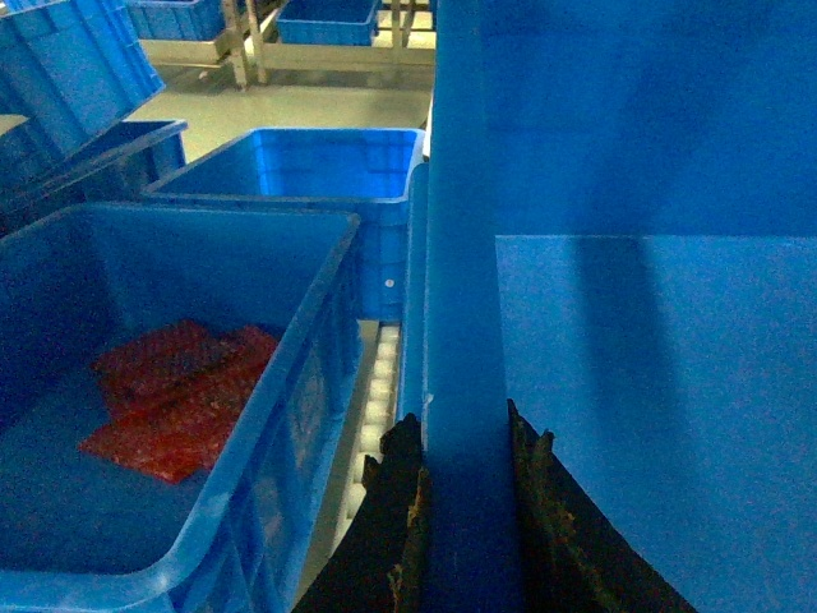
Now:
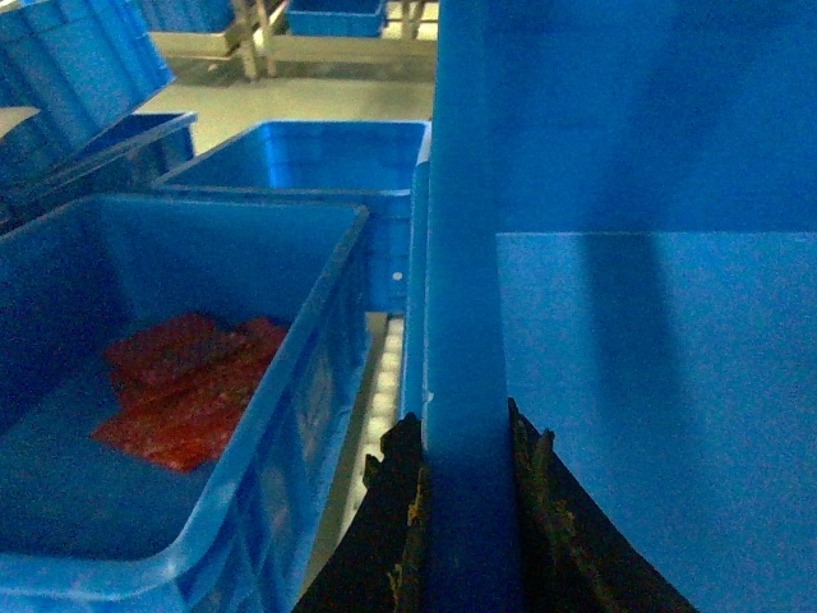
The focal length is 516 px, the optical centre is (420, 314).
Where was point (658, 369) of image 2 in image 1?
[651, 375]
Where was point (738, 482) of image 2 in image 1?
[732, 486]
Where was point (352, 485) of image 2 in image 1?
[345, 494]
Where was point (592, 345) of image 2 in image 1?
[586, 351]
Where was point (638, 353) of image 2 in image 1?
[632, 358]
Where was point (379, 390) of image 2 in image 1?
[372, 397]
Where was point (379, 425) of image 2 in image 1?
[372, 433]
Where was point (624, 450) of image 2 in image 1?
[619, 455]
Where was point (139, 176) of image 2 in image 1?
[129, 184]
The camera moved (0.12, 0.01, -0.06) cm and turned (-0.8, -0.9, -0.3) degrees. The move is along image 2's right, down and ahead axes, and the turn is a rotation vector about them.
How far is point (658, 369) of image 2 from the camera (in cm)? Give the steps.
Same point in image 1: (651, 375)
Lens distortion: small
Without the rotation = (651, 375) rotated by (0.8, 0.9, 0.3) degrees = (660, 369)
Parallax in x = 660 − 658 = 2 px, too small to triangulate
Depth ≈ 27.2 cm
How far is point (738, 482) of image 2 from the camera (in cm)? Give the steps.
Same point in image 1: (732, 486)
Lens distortion: small
Without the rotation = (732, 486) rotated by (0.8, 0.9, 0.3) degrees = (741, 481)
Parallax in x = 741 − 738 = 3 px, too small to triangulate
Depth ≈ 23.5 cm
